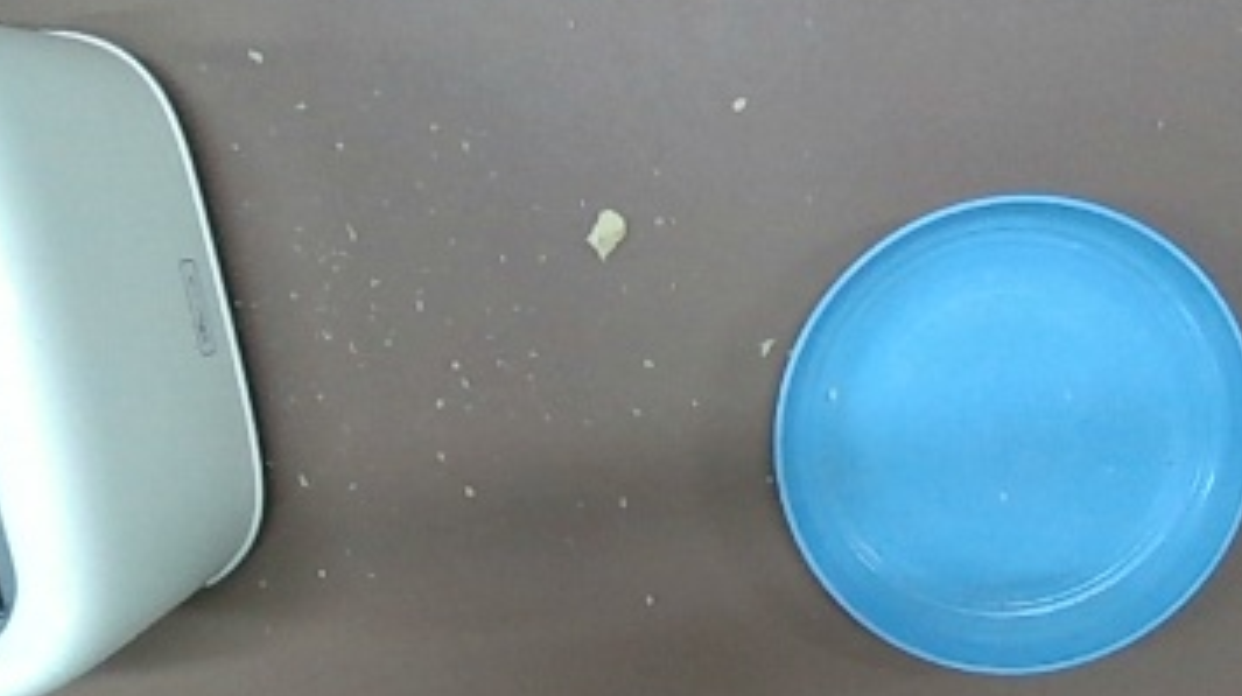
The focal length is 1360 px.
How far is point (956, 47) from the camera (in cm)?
55.0
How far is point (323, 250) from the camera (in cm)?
55.7
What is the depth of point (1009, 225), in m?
0.548
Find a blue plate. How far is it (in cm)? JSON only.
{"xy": [1023, 389], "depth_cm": 56.4}
